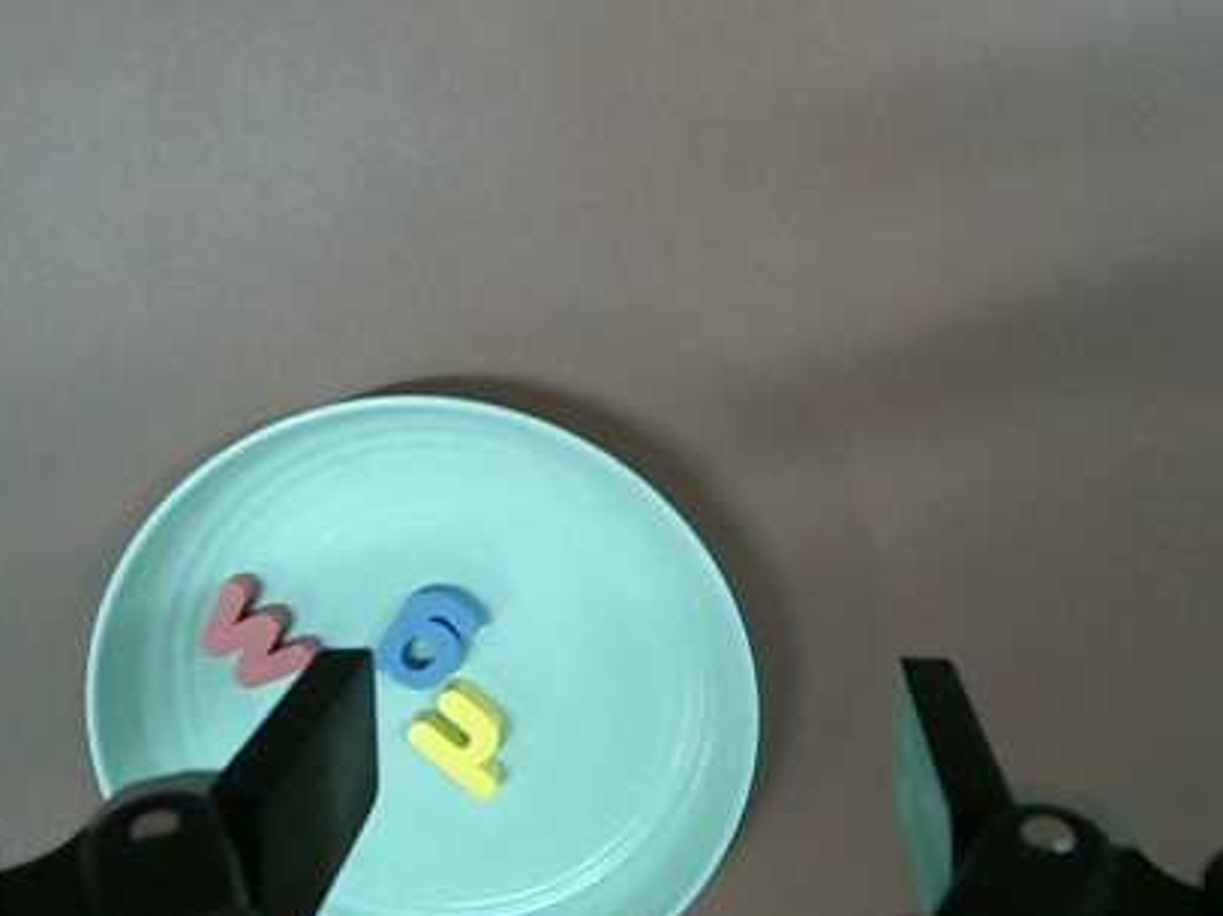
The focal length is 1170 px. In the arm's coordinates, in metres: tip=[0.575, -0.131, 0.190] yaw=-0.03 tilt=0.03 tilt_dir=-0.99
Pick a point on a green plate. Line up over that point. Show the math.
Green plate: pixel (614, 539)
Going straight down, the gripper lands at: (663, 425)
Gap right in the image: about -0.016 m
Gap up in the image: about -0.033 m
Image right, in the arm's axes = (cos(yaw), sin(yaw)) = (cos(-0.03), sin(-0.03)) = (1.000, -0.030)
Image up, in the arm's axes = (-sin(yaw), cos(yaw)) = (0.030, 1.000)
Move = gap right * image right + gap up * image up = -0.016 * (1.000, -0.030) + (-0.033) * (0.030, 1.000) = (-0.017, -0.033) m
Goal = tip + move = (0.575, -0.131) + (-0.017, -0.033) = (0.558, -0.164) m
Length of the move = sqrt((-0.017)^2 + (-0.033)^2) = 0.037 m
Lined up already (within 0.02 m)? 0.037 >= 0.02, so no
